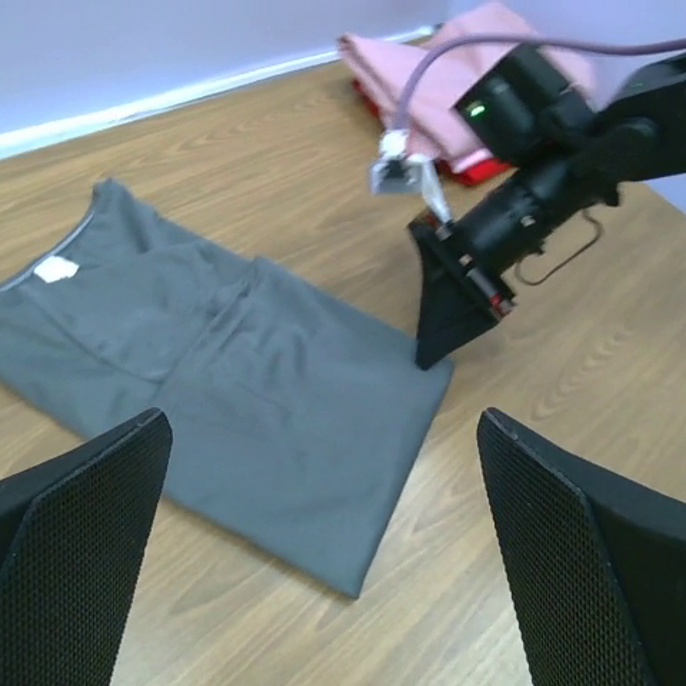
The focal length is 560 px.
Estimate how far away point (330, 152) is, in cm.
64.9
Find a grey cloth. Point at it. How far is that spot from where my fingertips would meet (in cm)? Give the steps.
Where the fingertips would meet: at (319, 420), depth ~ 14.9 cm
Grey cloth: at (300, 406), depth ~ 46.0 cm
Forward = object depth - fingertip depth = 46.0 - 14.9 = 31.1 cm
Right of the fingertips ~ -2.9 cm
Down from the fingertips ~ 2.8 cm
Straight-line distance = sqrt(forward**2 + right**2 + down**2) = sqrt(31.1**2 + (-2.9)**2 + 2.8**2) = 31.4 cm
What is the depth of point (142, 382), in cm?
44.3
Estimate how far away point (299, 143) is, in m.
0.647
